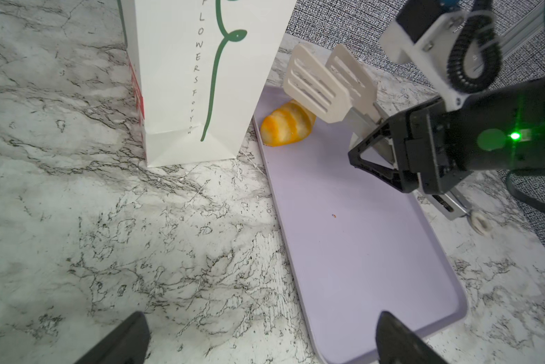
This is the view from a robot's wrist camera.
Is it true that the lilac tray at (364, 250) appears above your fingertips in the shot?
Yes.
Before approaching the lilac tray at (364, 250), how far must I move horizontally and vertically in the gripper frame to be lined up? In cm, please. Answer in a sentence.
In the end effector's frame, pointing the fingers straight at the lilac tray at (364, 250) calls for a shift of 14.6 cm to the right and 12.3 cm down.
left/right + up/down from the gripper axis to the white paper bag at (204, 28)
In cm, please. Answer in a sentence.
To line the gripper up with the white paper bag at (204, 28) in its own frame, it should move 3.7 cm to the left and 11.0 cm up.
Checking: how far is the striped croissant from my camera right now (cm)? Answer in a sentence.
It's 33.5 cm away.
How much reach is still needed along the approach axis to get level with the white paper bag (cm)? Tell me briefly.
13.6 cm or so.
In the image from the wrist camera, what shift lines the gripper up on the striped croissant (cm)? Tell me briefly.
4.5 cm to the right and 1.7 cm up, roughly.
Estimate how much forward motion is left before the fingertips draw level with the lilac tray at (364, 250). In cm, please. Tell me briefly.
Roughly 18.8 cm.
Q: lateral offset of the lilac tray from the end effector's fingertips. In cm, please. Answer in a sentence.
It comes to 14.6 cm to the right.
